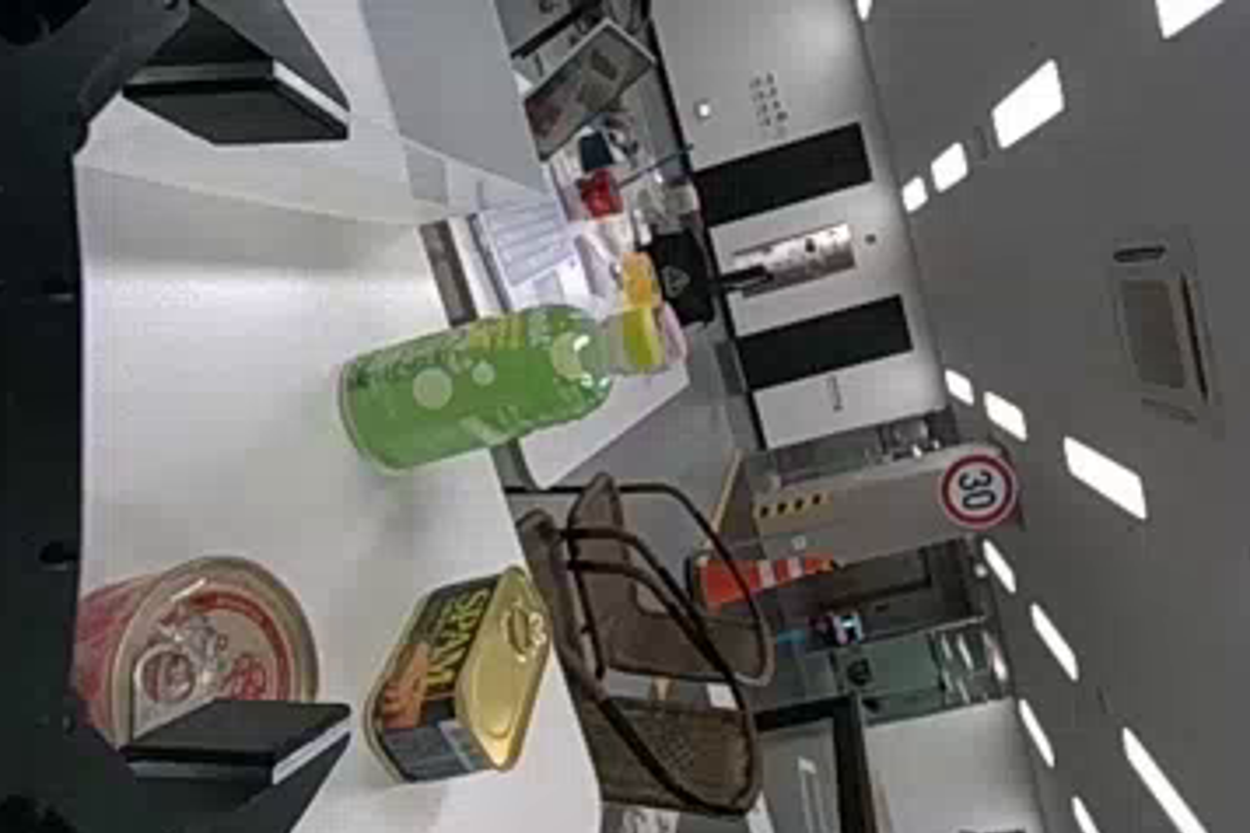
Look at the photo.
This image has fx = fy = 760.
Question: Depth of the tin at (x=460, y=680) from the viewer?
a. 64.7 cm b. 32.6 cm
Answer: b

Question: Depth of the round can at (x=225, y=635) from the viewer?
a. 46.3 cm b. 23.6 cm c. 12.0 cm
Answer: b

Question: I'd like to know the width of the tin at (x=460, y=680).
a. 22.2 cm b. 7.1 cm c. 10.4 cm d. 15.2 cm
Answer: b

